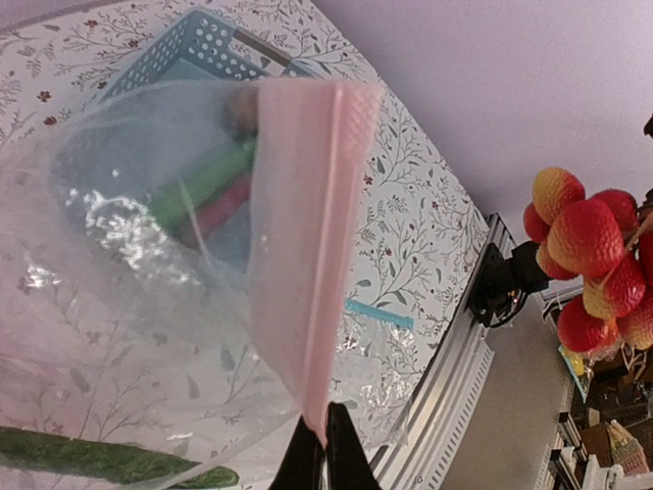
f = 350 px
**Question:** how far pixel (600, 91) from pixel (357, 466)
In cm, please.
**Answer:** 74.6 cm.

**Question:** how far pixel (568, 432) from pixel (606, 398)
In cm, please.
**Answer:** 403.5 cm.

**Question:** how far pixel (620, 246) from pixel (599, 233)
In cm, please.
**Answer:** 1.6 cm.

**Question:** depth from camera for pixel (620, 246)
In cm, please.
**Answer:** 11.7 cm.

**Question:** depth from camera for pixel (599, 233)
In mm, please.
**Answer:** 118 mm.

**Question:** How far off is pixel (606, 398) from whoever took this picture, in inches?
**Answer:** 119.3 in.

